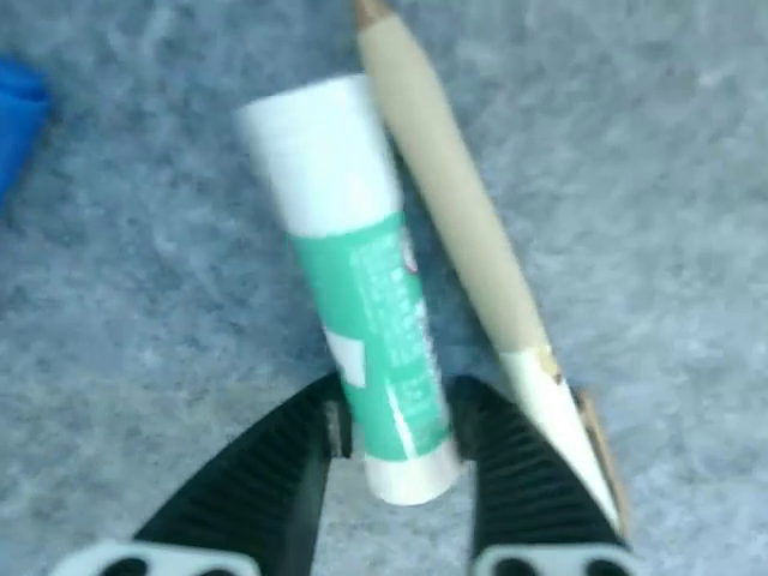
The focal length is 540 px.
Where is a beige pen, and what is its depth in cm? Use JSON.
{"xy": [414, 108], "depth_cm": 9.0}
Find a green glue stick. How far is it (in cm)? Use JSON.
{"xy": [316, 141], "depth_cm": 8.1}
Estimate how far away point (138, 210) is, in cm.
10.6
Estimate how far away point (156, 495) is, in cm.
13.7
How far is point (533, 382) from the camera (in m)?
0.111
